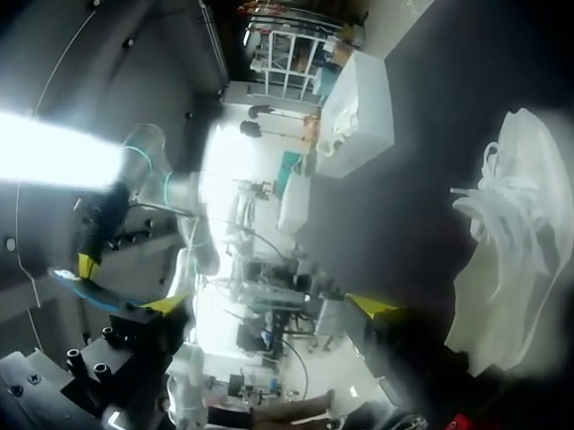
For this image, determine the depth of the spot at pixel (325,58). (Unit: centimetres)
It's about 286 centimetres away.

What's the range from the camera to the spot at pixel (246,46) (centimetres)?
The camera is 427 centimetres from the spot at pixel (246,46).

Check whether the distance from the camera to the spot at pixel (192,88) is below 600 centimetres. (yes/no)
yes

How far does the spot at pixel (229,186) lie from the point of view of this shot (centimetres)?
Maybe 179 centimetres.

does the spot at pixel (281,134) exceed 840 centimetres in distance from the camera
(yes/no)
no

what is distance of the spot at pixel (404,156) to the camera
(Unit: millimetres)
It's about 375 millimetres away.

